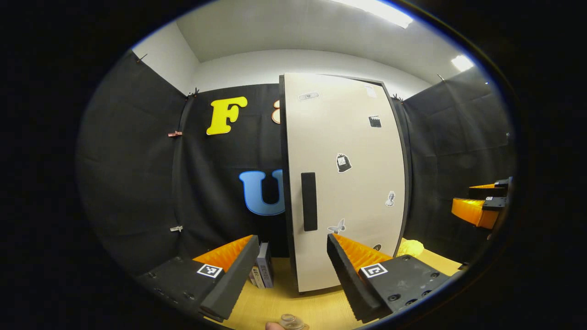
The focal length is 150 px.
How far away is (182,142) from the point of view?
0.794 m

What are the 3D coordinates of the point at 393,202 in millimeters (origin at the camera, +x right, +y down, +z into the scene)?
(315, 129, 366)

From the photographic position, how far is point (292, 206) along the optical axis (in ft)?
1.183

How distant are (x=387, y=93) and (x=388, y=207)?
44.9cm

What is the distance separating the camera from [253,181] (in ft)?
2.692

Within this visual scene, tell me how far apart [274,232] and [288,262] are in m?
0.244

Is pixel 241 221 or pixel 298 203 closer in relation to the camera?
pixel 298 203

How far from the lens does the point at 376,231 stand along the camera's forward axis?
0.356m

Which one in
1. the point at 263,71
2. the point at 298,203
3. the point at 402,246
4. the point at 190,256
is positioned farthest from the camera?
the point at 263,71

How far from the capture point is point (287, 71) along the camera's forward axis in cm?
96.3

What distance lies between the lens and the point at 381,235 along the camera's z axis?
35.5 cm

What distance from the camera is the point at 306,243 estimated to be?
0.352m

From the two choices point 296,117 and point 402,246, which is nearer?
point 296,117

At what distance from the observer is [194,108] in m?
0.842

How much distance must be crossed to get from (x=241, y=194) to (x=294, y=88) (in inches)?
27.30

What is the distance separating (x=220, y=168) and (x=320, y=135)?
68.9 cm

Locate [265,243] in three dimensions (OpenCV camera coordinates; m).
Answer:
(-0.120, 0.400, 0.576)

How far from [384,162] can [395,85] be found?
53.82 inches

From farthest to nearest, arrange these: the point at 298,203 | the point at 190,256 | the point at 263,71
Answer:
the point at 263,71
the point at 190,256
the point at 298,203

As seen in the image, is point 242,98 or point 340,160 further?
point 242,98

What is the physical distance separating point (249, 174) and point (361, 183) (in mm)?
632

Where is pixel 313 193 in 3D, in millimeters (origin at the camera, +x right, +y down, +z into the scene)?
(55, 79, 363)

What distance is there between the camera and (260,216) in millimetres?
806
